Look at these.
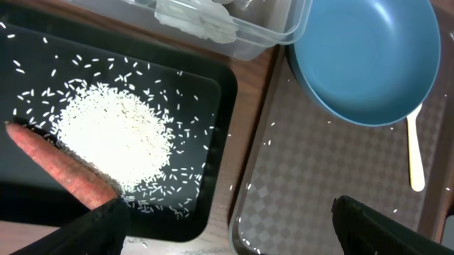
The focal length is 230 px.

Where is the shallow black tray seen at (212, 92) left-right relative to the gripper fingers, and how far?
1.9 centimeters to the left
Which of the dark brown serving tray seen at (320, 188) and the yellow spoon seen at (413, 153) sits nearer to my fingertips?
The dark brown serving tray
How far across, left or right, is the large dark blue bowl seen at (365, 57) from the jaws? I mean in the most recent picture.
19.1 centimeters to the right
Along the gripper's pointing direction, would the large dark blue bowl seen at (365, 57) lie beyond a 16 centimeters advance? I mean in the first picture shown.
Yes
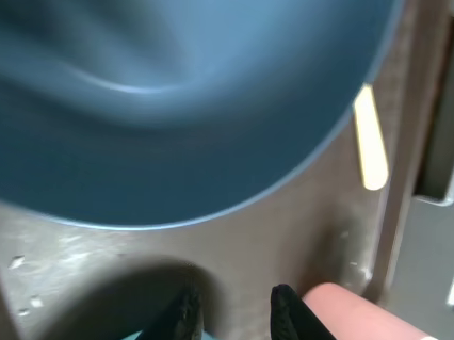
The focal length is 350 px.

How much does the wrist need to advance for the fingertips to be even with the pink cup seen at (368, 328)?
Roughly 9.2 centimeters
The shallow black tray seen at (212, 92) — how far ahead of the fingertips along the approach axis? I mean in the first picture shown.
Roughly 19.5 centimeters
